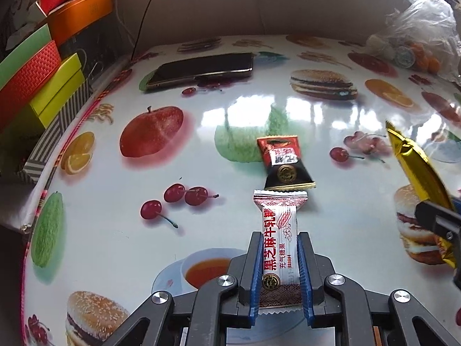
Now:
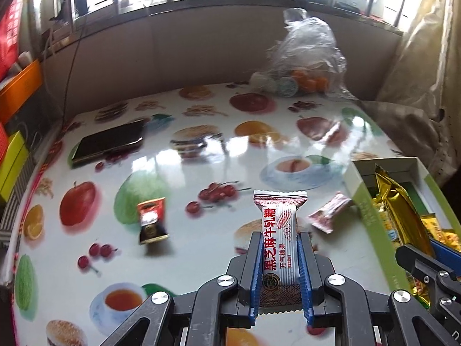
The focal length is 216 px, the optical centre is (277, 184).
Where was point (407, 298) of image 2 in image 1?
on the gripper
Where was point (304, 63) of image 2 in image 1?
[423, 37]
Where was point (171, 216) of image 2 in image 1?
[309, 161]
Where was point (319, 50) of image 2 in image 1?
[438, 29]
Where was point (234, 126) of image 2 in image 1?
[363, 80]
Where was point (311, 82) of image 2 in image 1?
[426, 59]
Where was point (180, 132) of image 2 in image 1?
[300, 72]
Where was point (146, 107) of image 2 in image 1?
[248, 44]
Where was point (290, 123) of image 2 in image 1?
[417, 93]
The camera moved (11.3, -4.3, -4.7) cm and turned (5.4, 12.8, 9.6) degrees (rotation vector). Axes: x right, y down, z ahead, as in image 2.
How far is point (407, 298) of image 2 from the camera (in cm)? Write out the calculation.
In image 1: it moves with the camera, so can't triangulate
Depth by eye ≈ 6.1 cm
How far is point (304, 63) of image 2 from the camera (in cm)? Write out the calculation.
In image 1: (423, 37)
Lens distortion: too large to triangulate
Depth by eye ≈ 39.9 cm
